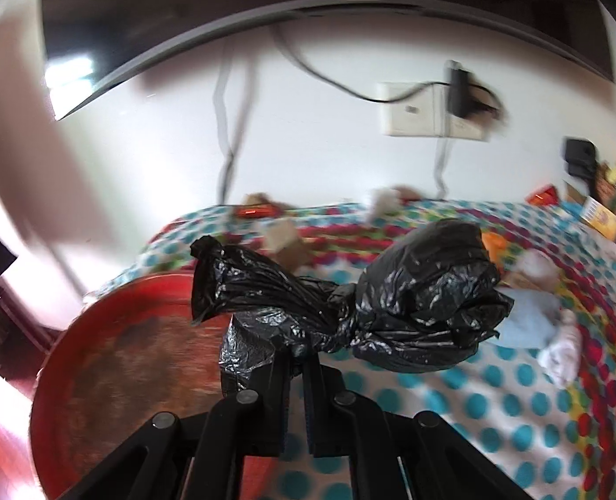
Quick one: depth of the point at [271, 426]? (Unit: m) It's 0.061 meters away.
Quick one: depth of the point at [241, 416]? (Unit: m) It's 0.060 meters away.
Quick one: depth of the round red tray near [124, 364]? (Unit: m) It's 0.243 meters away.
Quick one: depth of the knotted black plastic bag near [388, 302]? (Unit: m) It's 0.087 meters away.
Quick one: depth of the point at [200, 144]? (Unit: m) It's 0.415 meters away.
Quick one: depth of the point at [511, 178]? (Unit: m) It's 0.387 meters away.
